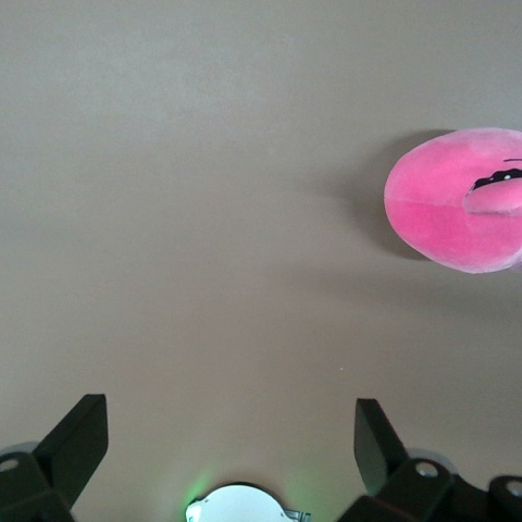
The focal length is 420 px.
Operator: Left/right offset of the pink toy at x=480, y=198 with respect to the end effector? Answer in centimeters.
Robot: 19.5 cm to the right
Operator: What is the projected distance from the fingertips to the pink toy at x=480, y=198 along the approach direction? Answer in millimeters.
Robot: ~194 mm
